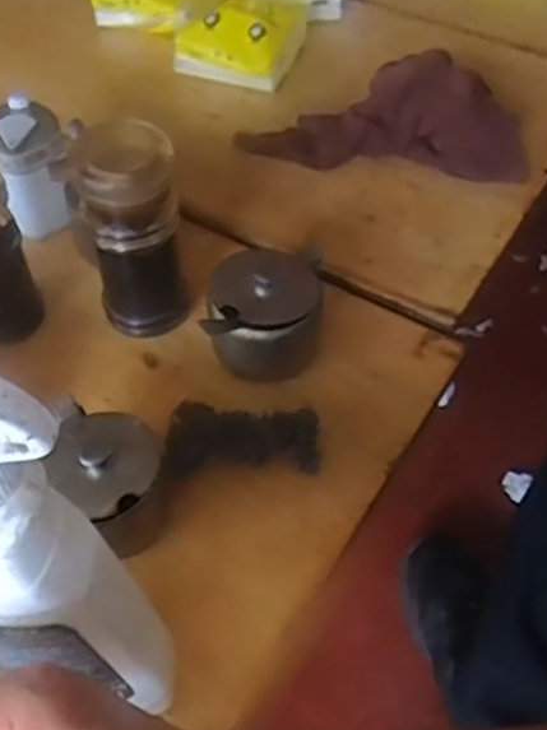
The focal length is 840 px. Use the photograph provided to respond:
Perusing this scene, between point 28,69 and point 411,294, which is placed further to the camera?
point 28,69

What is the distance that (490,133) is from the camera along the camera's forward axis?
0.654 meters

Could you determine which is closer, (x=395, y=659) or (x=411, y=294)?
(x=411, y=294)

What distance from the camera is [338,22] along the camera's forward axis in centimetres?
80.1

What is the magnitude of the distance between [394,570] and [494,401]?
29.7cm

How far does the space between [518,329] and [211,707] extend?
0.862m

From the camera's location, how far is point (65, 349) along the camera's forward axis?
1.881 ft

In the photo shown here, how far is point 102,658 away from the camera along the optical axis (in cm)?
35.5

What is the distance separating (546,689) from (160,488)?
36.0 cm

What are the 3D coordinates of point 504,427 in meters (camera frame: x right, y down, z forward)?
(0.300, 0.082, 1.094)

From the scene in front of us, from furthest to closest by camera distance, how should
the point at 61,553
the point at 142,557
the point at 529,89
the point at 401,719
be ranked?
the point at 401,719 → the point at 529,89 → the point at 142,557 → the point at 61,553

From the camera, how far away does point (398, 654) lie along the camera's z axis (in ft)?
2.987

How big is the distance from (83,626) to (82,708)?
0.066 m

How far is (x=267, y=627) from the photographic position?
47.7cm

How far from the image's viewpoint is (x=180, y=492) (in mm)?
497

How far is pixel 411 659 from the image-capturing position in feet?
2.984

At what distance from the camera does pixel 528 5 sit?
839 millimetres

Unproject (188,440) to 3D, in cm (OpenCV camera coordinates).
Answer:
(-5.1, 4.5, 50.2)

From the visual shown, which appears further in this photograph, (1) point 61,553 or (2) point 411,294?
(2) point 411,294

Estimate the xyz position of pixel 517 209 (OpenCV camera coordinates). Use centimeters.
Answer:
(18.7, -11.9, 65.1)

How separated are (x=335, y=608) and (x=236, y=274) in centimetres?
52.3

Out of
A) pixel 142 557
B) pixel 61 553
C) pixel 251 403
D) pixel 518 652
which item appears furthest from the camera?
pixel 518 652

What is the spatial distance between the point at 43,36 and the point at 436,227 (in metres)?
0.418
